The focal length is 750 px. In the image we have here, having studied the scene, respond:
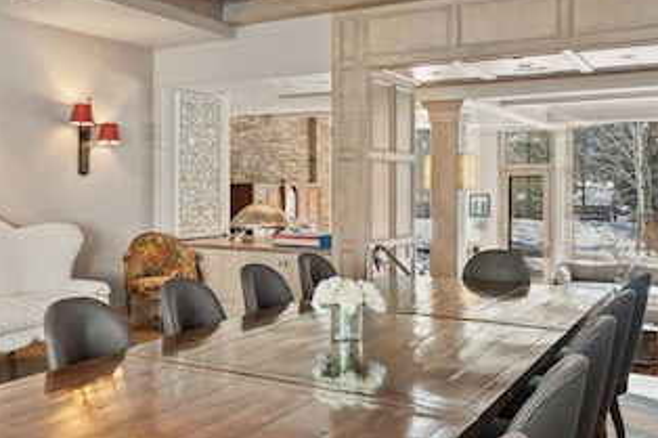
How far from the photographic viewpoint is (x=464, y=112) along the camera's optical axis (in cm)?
1000

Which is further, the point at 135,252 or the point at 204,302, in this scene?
the point at 135,252

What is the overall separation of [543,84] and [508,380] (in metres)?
6.07

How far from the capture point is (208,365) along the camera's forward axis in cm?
249

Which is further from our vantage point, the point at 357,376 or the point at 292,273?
the point at 292,273

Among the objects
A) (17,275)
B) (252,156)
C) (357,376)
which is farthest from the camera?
(252,156)

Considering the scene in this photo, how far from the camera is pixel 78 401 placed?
201 cm

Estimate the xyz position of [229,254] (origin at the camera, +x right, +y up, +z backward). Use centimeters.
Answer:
(-91, -32, -674)

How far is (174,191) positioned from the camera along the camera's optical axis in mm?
6986

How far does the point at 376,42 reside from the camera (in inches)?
233

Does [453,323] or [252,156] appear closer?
[453,323]

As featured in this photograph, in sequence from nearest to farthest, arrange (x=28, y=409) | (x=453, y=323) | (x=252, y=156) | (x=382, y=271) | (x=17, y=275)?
(x=28, y=409)
(x=453, y=323)
(x=17, y=275)
(x=382, y=271)
(x=252, y=156)

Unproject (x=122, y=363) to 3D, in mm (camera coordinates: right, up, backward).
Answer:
(-693, -483, -2466)

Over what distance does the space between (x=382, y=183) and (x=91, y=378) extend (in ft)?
14.3

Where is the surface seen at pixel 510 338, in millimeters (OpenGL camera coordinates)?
(703, -469, -3131)

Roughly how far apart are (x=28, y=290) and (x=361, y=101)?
295 centimetres

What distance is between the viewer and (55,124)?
592 cm

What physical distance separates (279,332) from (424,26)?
3.37 meters

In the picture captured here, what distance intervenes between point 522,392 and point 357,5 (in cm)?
360

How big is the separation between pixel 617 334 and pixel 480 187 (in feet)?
32.3

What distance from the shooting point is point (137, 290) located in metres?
6.15

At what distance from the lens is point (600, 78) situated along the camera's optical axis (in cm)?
761

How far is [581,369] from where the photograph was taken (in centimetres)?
181
